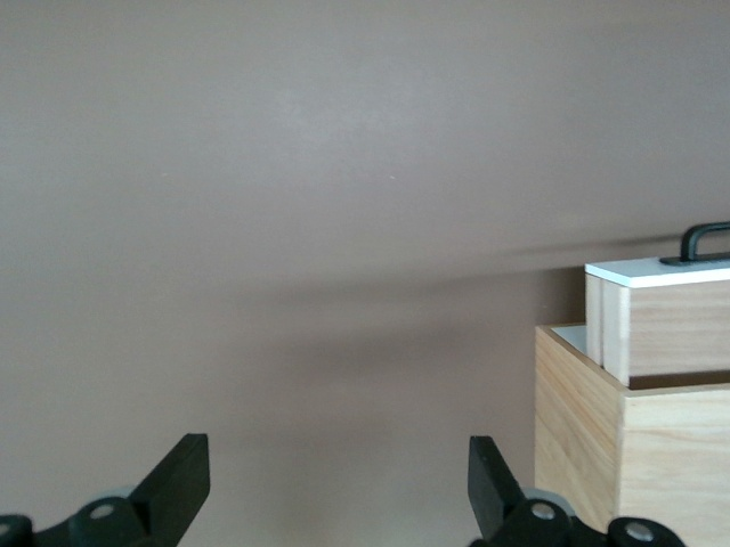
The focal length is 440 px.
(1) Calculate the end-effector-frame translation, excluding approach, that aligns the gripper with the handle seen at column 690, row 239. Report lengths in meters. Leave out the unit. Positive means right and up.
Solution: (+0.32, +0.08)
(2) The handle seen at column 690, row 239: how far in front of the fingers, along the direction the hand points, in meters? Leave out the unit.
Solution: 0.26
